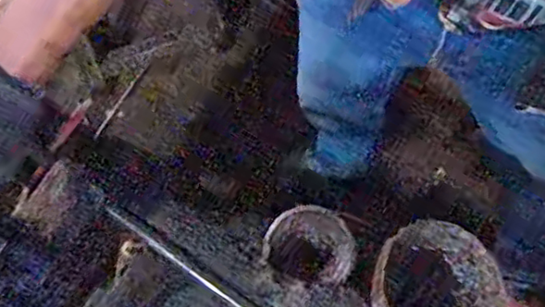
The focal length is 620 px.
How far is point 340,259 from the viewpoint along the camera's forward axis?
580 millimetres

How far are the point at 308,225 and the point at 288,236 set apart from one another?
0.88 inches

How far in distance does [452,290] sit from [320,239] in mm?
130

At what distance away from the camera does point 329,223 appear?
587 millimetres

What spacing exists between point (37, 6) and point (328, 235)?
32.7cm

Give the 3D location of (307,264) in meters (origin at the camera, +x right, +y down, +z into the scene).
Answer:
(0.033, 0.105, 0.586)

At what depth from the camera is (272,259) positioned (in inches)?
23.10

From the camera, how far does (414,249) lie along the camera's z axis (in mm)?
606

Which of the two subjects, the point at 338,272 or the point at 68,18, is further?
the point at 338,272

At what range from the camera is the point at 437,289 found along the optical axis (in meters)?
0.584

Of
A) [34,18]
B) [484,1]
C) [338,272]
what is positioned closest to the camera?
[34,18]

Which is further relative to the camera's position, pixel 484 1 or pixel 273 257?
pixel 273 257

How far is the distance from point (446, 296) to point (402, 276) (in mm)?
43

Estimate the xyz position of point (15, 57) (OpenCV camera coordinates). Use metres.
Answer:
(-0.176, -0.065, 0.415)

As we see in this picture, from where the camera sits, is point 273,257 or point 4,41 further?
point 273,257

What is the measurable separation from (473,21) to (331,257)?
0.245 metres

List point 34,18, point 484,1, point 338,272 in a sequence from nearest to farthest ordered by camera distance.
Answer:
point 34,18, point 484,1, point 338,272

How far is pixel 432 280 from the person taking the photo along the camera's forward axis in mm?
590

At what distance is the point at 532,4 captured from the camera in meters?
0.486

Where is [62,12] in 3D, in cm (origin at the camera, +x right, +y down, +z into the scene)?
(-14.2, -9.5, 41.2)

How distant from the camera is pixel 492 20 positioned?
0.521m

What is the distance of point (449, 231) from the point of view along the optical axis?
60.3 centimetres

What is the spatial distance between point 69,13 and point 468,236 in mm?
409
